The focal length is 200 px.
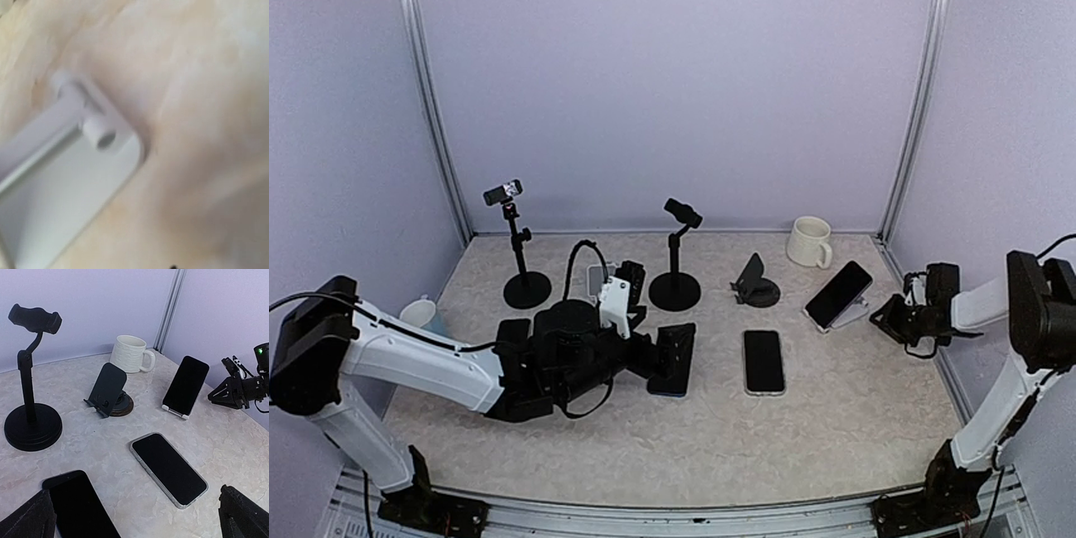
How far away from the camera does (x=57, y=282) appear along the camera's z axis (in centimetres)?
42.5

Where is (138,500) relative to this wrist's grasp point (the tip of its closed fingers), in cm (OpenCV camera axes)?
(0.5, 9.4, 18.0)

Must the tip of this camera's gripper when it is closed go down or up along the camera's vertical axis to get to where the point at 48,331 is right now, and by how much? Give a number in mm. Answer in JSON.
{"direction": "up", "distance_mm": 150}

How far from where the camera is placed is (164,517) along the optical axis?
25.8cm

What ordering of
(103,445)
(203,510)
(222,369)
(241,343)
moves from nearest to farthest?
(203,510) < (103,445) < (241,343) < (222,369)

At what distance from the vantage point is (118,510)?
25.4 centimetres

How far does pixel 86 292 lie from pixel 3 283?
0.782 ft

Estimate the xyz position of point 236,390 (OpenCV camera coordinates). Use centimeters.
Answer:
(24.3, -3.0, 43.1)

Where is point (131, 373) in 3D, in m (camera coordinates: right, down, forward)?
(-0.009, -0.086, 0.575)

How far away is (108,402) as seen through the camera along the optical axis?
0.40 metres

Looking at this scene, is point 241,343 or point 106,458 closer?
point 106,458

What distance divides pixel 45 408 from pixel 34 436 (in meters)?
0.07

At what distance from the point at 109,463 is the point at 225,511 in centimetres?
25.4

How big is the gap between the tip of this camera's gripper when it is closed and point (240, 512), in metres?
0.05

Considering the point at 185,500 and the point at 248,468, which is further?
the point at 248,468

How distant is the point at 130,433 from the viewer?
0.39m

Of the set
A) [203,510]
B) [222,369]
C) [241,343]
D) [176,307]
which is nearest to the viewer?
[203,510]

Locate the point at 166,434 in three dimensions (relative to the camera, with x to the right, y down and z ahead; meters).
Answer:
(0.066, 0.063, 0.405)

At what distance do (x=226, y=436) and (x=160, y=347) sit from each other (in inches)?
20.62

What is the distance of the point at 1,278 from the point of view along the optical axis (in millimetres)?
323

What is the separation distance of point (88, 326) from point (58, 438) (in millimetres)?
384

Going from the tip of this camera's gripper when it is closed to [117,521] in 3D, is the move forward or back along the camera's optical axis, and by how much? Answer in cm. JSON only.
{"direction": "forward", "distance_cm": 14.6}

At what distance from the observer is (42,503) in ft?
0.28

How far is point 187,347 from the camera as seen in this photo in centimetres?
74.8

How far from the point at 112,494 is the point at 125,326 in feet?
1.86

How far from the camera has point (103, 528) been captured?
0.723ft

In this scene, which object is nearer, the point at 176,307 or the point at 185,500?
the point at 185,500
